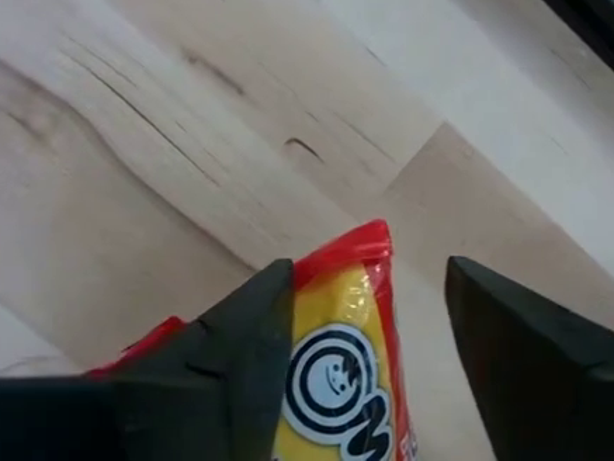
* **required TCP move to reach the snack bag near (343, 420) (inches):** left by 0.3 / down by 0.8 / back by 0.9
